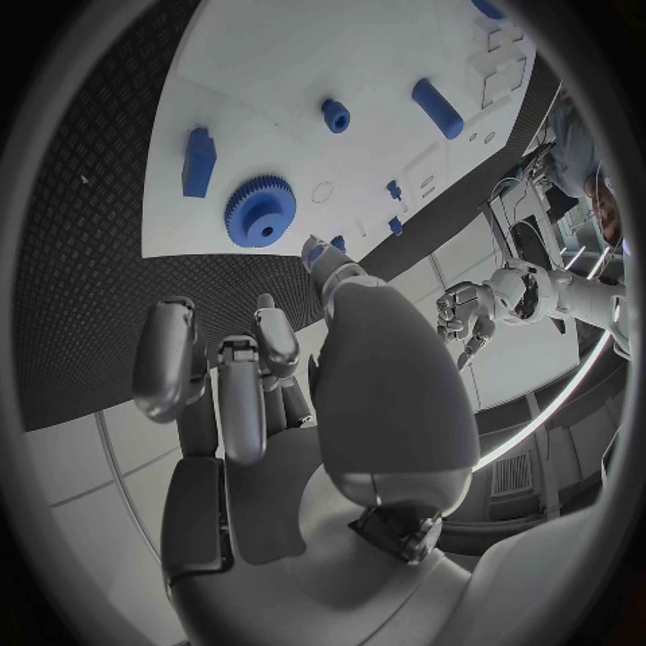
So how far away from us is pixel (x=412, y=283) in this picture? 138.5 cm
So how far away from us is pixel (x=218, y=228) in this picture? 13.3 cm
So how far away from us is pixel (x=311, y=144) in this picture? 10.5 cm
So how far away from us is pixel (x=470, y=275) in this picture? 110.4 cm
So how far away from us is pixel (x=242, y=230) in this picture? 13.3 cm
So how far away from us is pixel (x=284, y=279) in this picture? 31.4 cm
